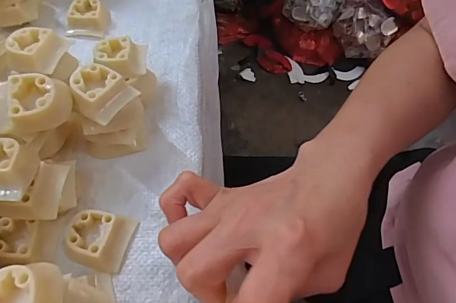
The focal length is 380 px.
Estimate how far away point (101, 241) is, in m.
0.25
